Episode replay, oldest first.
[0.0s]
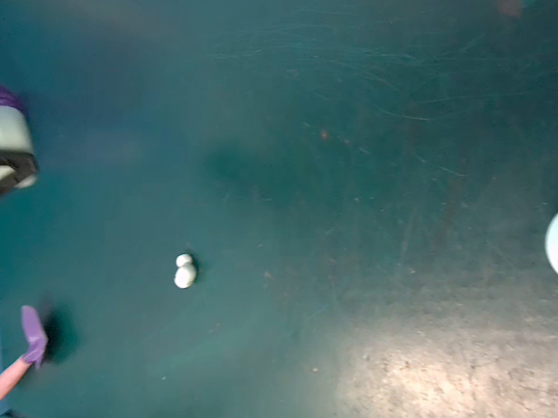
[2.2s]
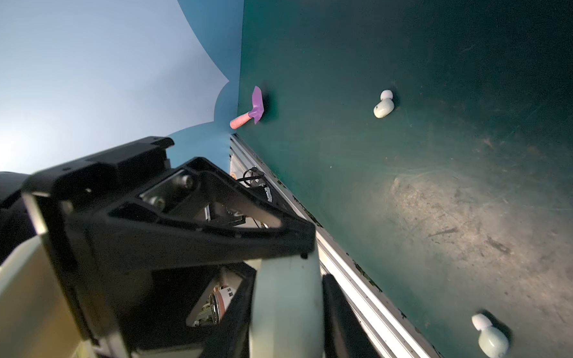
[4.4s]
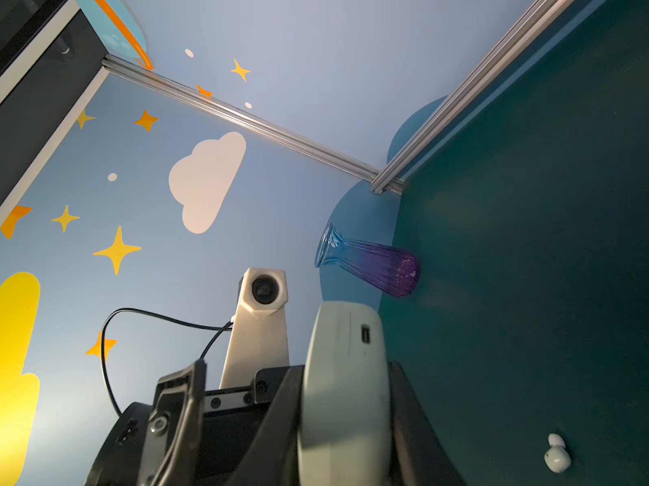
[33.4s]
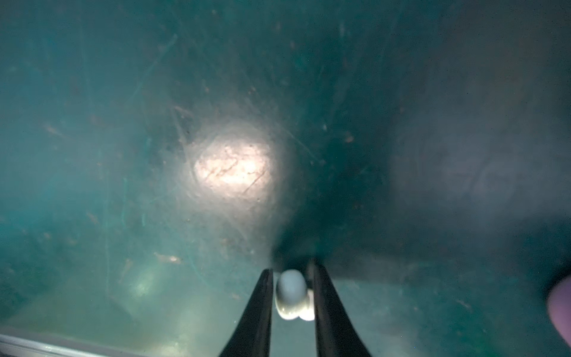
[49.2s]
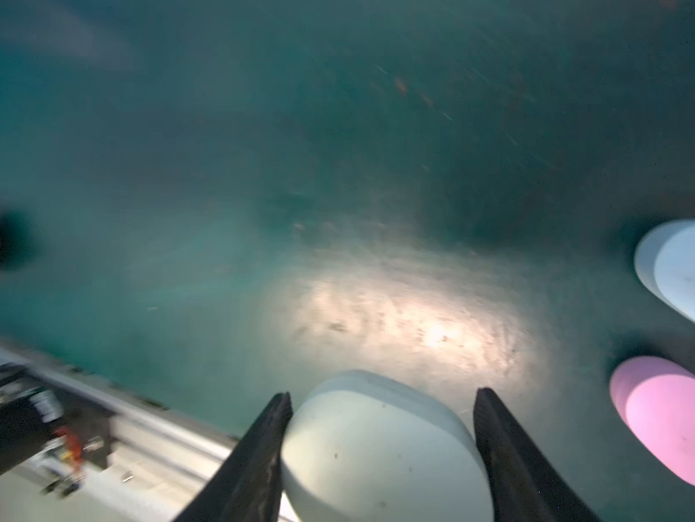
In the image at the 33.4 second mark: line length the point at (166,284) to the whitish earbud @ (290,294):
83 mm.
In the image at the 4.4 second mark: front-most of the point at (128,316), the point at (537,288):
The point at (537,288).
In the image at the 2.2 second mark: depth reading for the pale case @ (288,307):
77 mm.
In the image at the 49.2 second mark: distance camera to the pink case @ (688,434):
132 mm.
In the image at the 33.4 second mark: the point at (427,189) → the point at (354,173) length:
27 mm.
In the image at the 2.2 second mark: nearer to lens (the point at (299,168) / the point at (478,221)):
The point at (478,221).
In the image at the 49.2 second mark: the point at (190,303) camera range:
281 mm.
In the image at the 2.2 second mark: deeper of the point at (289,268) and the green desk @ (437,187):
The green desk @ (437,187).
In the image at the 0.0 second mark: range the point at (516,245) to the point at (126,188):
380 mm.
